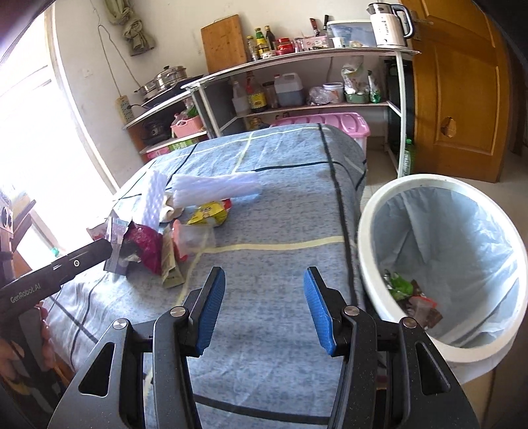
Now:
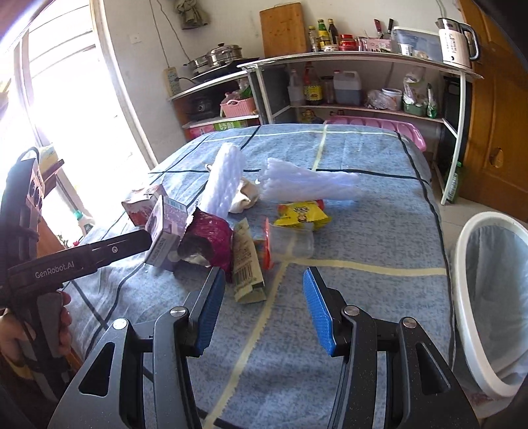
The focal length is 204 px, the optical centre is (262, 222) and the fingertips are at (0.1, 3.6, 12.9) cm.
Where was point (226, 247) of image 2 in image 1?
[153, 247]
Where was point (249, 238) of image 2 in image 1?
[170, 238]
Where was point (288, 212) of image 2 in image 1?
[196, 213]
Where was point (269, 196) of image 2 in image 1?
[180, 203]
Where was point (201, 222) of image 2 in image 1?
[133, 231]
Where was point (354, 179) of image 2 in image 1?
[252, 176]
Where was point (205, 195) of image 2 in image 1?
[139, 212]
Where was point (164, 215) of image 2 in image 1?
[112, 232]
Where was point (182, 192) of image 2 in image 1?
[132, 213]
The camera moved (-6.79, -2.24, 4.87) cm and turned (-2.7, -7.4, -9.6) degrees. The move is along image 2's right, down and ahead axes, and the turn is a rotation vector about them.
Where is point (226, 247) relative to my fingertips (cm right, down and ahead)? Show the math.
Match in image 1: (153, 247)
Lens distortion: too large to triangulate
Estimated depth ≈ 16.7 cm
Right of the camera = (x − centre x) × depth ÷ focal length = (226 − 262) × 16.7 ÷ 204 = -2.9 cm
Down from the camera = (y − centre y) × depth ÷ focal length = (247 − 222) × 16.7 ÷ 204 = 2.0 cm
Offset = (right, down, depth) − fingertips = (-2.9, 2.0, 16.7) − (0.1, 3.6, 12.9) = (-3.0, -1.6, 3.8) cm
Would the fingertips close on that exact spot? no
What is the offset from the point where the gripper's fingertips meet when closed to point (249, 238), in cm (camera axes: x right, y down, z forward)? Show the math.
Match in image 1: (170, 238)
Lens distortion: too large to triangulate
Estimated depth ≈ 18.4 cm
Right of the camera = (x − centre x) × depth ÷ focal length = (249 − 262) × 18.4 ÷ 204 = -1.2 cm
Down from the camera = (y − centre y) × depth ÷ focal length = (238 − 222) × 18.4 ÷ 204 = 1.4 cm
Offset = (right, down, depth) − fingertips = (-1.2, 1.4, 18.4) − (0.1, 3.6, 12.9) = (-1.3, -2.2, 5.5) cm
Would the fingertips close on that exact spot? no
